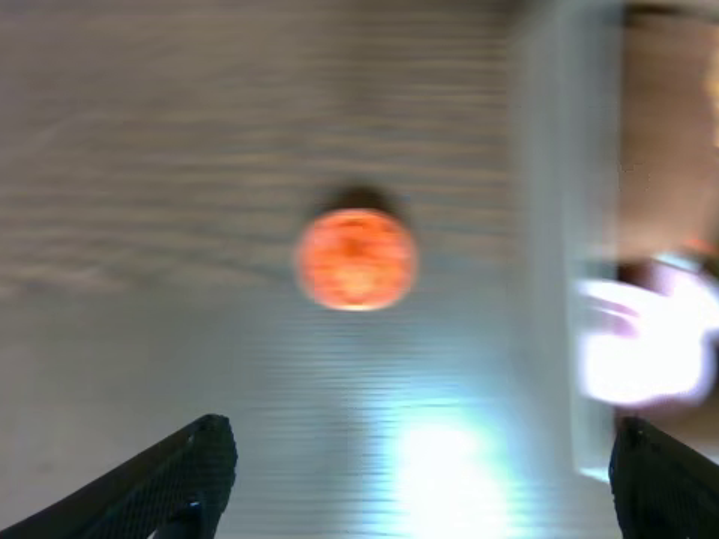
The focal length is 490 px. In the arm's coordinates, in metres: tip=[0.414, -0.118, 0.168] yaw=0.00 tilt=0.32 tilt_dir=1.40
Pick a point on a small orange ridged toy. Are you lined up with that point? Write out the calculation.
Small orange ridged toy: pixel (355, 252)
Spot straight below the gripper: (394, 294)
Offset right in the image ≈ -0.019 m
Offset up in the image ≈ 0.022 m
Image right, in the arm's axes = (cos(yaw), sin(yaw)) = (cos(0.00), sin(0.00)) = (1.000, 0.000)
Image up, in the arm's axes = (-sin(yaw), cos(yaw)) = (0.000, 1.000)
Move = offset right × image right + offset up × image up = -0.019 × (1.000, 0.000) + 0.022 × (0.000, 1.000) = (-0.019, 0.022) m
Goal = tip + move = (0.414, -0.118) + (-0.019, 0.022) = (0.395, -0.096) m
Length of the move = √((-0.019)² + 0.022²) = 0.029 m
Lined up (within 0.02 m)? 0.029 ≥ 0.02, so no
